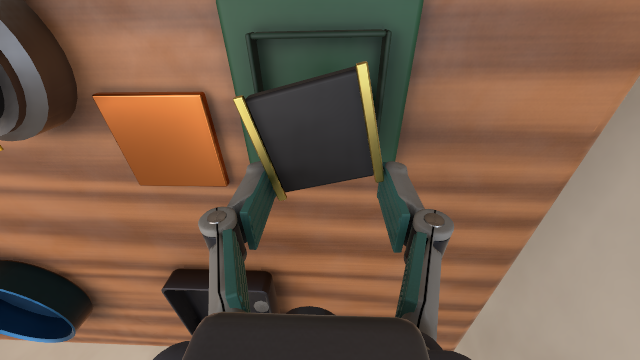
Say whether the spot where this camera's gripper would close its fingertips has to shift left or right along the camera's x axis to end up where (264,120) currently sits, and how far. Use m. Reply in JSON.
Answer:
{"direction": "left", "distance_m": 0.029}

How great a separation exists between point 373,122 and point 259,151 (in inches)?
2.23

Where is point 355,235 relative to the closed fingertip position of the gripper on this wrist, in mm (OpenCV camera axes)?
(36, 55, 131)

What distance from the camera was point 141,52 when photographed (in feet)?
0.57

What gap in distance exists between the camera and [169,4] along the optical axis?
0.16 metres

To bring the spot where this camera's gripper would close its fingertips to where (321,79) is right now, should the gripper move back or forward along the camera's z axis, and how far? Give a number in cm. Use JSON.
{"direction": "back", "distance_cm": 3.1}

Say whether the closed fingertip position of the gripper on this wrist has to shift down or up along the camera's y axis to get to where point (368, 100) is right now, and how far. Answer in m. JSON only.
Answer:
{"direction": "up", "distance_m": 0.040}

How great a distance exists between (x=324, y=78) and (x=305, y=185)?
5.7cm

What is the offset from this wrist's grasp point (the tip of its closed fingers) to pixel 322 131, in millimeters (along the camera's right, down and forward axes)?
(-2, -29, -18)

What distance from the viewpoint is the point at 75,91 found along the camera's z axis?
18.9cm

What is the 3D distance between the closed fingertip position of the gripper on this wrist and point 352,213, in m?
0.12

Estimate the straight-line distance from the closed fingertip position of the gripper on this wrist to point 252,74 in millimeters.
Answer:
84

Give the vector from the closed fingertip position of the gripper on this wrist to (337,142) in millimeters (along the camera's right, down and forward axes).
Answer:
(6, -24, -15)

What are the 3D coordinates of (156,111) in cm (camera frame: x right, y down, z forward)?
(-12.5, -5.3, 18.8)

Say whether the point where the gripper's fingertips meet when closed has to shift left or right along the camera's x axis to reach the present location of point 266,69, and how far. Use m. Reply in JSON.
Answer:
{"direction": "left", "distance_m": 0.038}

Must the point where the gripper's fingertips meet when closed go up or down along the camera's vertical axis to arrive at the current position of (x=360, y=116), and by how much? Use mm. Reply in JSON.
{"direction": "up", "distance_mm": 35}

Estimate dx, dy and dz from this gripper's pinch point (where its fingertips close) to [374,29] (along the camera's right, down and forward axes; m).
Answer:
(0.028, -0.093, 0.006)

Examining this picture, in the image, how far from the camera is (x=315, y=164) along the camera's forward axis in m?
0.13

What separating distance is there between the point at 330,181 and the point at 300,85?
0.171 feet

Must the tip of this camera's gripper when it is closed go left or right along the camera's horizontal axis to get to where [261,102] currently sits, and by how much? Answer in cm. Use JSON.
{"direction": "left", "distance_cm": 3.0}
